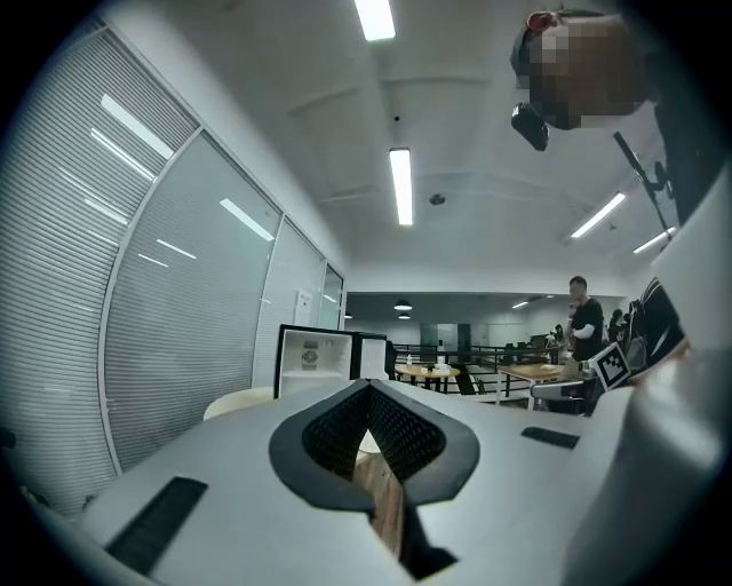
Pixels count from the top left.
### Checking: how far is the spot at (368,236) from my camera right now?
about 3.79 metres

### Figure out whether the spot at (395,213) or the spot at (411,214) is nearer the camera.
the spot at (411,214)

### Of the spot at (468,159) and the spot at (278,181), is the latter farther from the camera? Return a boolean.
false

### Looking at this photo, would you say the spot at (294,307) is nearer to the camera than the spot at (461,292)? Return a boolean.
true

